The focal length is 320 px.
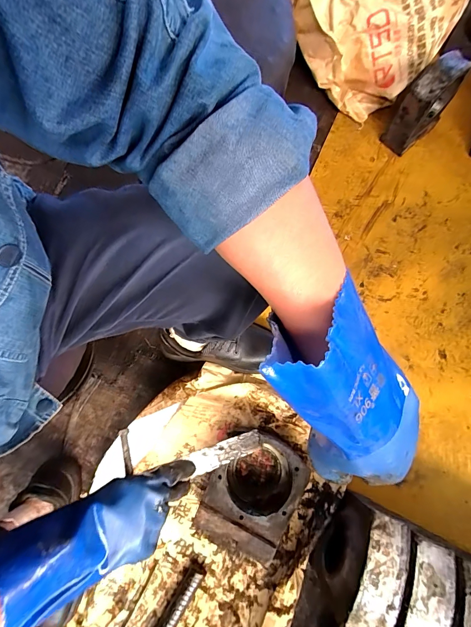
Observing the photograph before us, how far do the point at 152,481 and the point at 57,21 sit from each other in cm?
44.1

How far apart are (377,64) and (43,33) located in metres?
0.82

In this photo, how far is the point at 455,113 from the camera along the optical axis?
782 millimetres

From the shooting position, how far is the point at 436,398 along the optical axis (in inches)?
25.26

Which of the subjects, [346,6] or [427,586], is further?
[346,6]

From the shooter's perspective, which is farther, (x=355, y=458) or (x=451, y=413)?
(x=451, y=413)

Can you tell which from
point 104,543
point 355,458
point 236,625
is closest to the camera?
point 355,458

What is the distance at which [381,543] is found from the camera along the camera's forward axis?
442 millimetres

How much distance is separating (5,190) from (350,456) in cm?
30.2

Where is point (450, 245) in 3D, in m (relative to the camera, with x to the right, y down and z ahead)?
(0.489, -0.154, 0.708)

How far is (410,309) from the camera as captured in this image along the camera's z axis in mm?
691

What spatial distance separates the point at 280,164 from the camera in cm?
18.0

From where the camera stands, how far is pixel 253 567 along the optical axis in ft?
1.89

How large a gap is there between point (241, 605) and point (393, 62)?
1.13m

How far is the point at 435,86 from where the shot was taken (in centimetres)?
60.7

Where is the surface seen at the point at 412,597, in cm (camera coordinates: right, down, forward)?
(23.7, 38.0, 42.1)

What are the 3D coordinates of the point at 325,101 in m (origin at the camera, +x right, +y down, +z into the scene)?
(0.238, -0.560, 0.825)

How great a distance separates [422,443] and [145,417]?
549 mm

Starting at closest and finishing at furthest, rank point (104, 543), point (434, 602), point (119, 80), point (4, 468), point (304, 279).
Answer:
point (119, 80), point (304, 279), point (104, 543), point (434, 602), point (4, 468)

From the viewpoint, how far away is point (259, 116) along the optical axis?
17.6 centimetres

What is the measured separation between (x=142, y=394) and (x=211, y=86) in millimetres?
604

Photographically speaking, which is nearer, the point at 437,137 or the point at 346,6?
the point at 346,6

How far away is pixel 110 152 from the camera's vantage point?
18.9 centimetres
